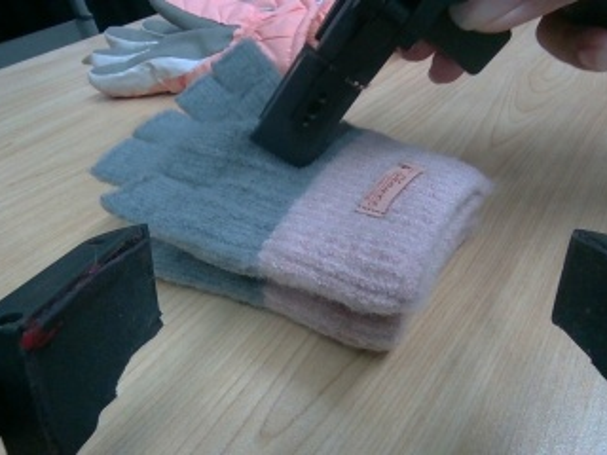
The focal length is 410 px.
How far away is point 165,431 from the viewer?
0.128m

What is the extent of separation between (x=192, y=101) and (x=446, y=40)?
0.117 meters

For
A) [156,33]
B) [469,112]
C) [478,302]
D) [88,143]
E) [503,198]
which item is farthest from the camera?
[156,33]

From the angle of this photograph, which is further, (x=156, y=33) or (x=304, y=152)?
(x=156, y=33)

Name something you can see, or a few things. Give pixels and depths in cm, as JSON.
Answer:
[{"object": "top glove", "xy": [200, 179], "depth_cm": 16.1}]

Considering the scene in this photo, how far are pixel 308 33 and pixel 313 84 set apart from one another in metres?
0.169

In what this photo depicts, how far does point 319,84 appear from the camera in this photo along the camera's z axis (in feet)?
0.453

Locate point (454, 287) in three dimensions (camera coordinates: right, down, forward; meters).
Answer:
(0.058, 0.023, 0.156)

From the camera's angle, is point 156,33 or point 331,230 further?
point 156,33

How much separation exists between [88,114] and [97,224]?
15.0 centimetres

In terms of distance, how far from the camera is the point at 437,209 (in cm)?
13.3

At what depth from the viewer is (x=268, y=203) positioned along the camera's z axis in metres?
0.149

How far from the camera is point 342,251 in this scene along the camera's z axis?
5.06 inches

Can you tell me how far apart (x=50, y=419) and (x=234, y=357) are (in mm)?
89

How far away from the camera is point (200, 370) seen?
0.142m

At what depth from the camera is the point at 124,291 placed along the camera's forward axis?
0.076 m

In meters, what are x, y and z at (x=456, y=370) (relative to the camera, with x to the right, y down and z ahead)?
(0.049, 0.046, 0.131)

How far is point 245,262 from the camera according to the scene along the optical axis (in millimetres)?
137
